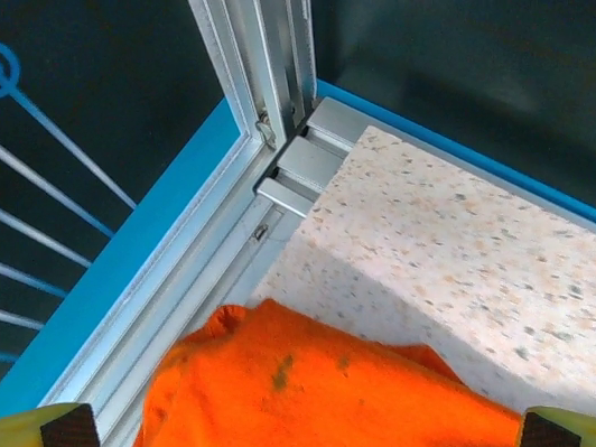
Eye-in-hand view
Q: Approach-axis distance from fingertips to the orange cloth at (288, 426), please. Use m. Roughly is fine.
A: 0.04
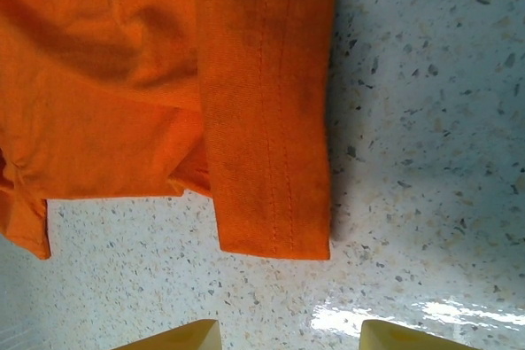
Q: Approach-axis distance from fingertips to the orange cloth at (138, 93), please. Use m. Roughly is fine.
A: 0.09
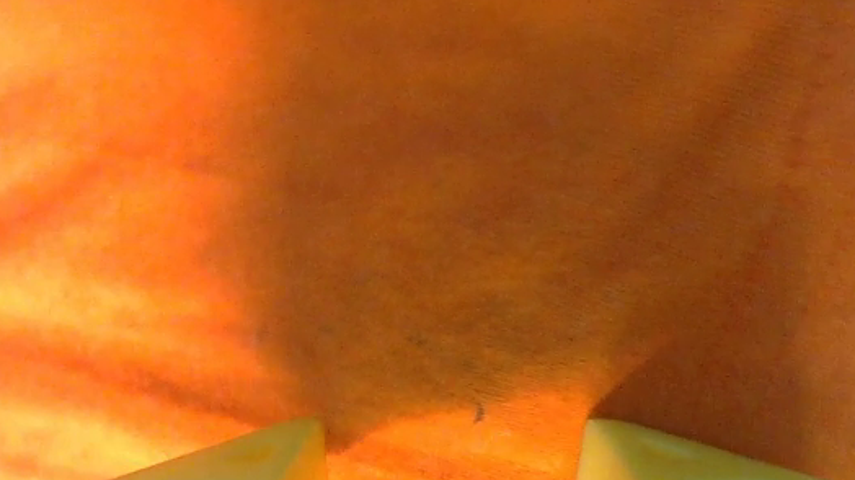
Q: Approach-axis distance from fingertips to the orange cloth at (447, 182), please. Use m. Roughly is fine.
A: 0.01
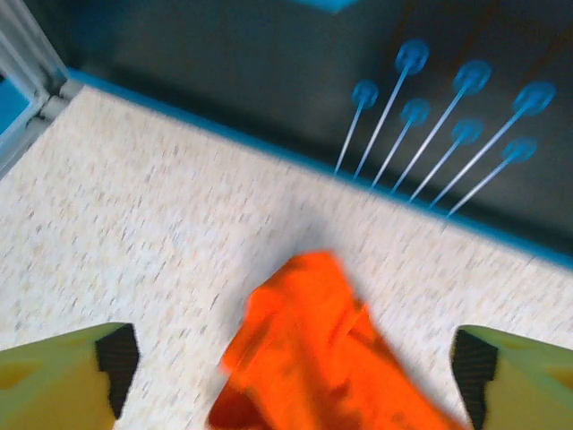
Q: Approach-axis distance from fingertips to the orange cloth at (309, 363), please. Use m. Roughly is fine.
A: 0.09
